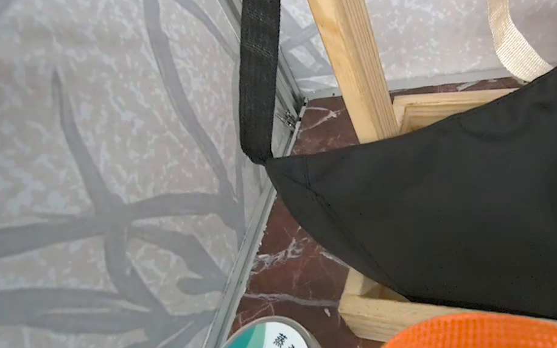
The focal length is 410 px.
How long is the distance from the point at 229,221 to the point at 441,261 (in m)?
0.30

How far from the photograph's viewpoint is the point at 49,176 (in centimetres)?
35.5

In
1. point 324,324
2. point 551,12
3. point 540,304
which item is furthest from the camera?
point 551,12

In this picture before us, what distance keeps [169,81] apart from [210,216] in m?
0.14

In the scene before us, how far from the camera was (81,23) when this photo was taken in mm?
385

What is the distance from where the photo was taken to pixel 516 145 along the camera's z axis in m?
0.24

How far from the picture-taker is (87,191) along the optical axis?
38.0cm

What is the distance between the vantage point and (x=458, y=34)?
481 millimetres

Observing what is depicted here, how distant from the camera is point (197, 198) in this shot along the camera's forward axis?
48.4 cm

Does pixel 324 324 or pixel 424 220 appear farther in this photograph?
pixel 324 324

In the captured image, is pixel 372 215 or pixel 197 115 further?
pixel 197 115

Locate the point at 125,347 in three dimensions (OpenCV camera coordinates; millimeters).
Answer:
(-129, 145, 397)

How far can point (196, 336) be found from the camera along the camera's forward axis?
0.47 metres

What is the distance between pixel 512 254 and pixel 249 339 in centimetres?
19.2

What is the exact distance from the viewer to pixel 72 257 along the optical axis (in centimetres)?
36.5

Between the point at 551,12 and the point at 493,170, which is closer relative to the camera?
the point at 493,170

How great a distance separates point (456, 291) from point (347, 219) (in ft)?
0.32

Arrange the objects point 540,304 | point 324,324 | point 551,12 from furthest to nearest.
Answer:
point 551,12 > point 324,324 > point 540,304

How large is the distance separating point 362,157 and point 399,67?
29.8cm

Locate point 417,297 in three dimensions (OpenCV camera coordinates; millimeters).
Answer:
(108, 90, 300)

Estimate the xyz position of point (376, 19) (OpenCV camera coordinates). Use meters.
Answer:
(0.126, -0.181, 0.509)

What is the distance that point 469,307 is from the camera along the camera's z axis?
0.939 ft

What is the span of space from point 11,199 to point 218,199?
0.21 meters
